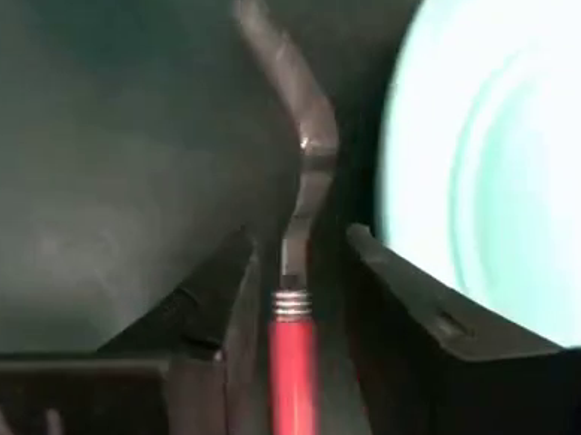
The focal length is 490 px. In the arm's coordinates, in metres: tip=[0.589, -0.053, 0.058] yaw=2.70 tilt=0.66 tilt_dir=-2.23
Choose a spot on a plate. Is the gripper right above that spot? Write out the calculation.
Plate: at (563, 129)
Spot straight below the gripper: (276, 268)
Error right in the picture ≈ 0.100 m
Error up in the picture ≈ 0.048 m
Picture right, in the arm's axes = (cos(yaw), sin(yaw)) = (cos(2.70), sin(2.70)) = (-0.904, 0.427)
Picture up, in the arm's axes = (-sin(yaw), cos(yaw)) = (-0.427, -0.904)
Move = error right · picture right + error up · picture up = 0.100 · (-0.904, 0.427) + 0.048 · (-0.427, -0.904) = (-0.111, -0.001) m
New position = tip + move = (0.589, -0.053) + (-0.111, -0.001) = (0.478, -0.054) m
Distance to move = √((-0.111)² + (-0.001)²) = 0.111 m
Lined up (within 0.02 m)? 0.111 ≥ 0.02, so no
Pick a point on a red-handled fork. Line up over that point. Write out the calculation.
Red-handled fork: at (306, 201)
Spot straight below the gripper: (276, 268)
Error right in the picture ≈ 0.010 m
Error up in the picture ≈ 0.021 m
Picture right, in the arm's axes = (cos(yaw), sin(yaw)) = (cos(2.70), sin(2.70)) = (-0.904, 0.427)
Picture up, in the arm's axes = (-sin(yaw), cos(yaw)) = (-0.427, -0.904)
Move = error right · picture right + error up · picture up = 0.010 · (-0.904, 0.427) + 0.021 · (-0.427, -0.904) = (-0.018, -0.015) m
New position = tip + move = (0.589, -0.053) + (-0.018, -0.015) = (0.571, -0.068) m
Distance to move = √((-0.018)² + (-0.015)²) = 0.023 m
Lined up already (within 0.02 m)? 0.023 ≥ 0.02, so no
